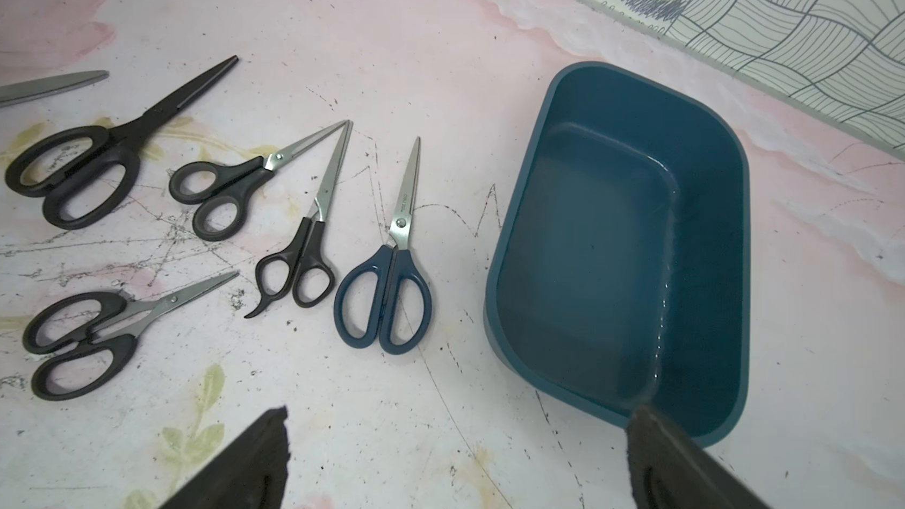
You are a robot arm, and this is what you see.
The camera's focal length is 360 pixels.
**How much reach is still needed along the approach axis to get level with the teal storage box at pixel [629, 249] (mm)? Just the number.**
202

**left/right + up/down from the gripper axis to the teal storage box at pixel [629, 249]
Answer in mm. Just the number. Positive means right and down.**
+146, +69

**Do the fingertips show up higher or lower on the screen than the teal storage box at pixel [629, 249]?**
lower

